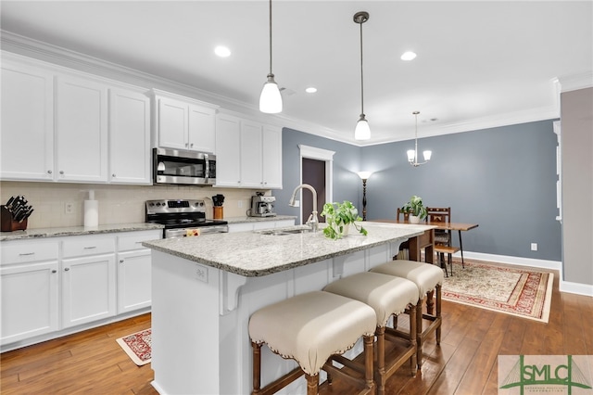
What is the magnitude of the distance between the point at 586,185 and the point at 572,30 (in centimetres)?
189

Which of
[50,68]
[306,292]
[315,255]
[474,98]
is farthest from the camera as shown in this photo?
[474,98]

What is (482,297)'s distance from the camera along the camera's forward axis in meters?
3.31

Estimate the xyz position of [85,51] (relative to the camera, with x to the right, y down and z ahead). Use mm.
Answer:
(-2022, -1400, 2787)

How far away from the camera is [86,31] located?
2.46 metres

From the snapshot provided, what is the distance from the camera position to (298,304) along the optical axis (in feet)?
4.59

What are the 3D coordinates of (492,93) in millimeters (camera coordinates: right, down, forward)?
(2648, -1409, 3926)

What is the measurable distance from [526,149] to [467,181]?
39.2 inches

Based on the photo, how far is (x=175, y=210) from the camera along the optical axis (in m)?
3.62

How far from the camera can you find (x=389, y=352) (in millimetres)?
2199

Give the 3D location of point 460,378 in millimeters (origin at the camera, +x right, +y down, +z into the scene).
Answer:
(1068, 1176, 1887)

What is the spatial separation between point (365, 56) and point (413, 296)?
2.31 m

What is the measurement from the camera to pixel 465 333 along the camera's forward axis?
2.50m

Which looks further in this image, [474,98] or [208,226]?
[474,98]

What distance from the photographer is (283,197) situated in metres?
5.10

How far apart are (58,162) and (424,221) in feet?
15.9

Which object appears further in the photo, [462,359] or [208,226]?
[208,226]

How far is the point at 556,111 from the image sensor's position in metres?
4.49

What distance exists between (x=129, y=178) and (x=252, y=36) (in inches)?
74.5

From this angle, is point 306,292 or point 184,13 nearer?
point 306,292

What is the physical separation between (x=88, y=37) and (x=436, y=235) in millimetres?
4658

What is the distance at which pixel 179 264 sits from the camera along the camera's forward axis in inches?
61.3

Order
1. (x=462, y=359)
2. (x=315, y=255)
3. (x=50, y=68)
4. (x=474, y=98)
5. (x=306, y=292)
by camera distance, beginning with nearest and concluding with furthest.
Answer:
(x=315, y=255) → (x=306, y=292) → (x=462, y=359) → (x=50, y=68) → (x=474, y=98)
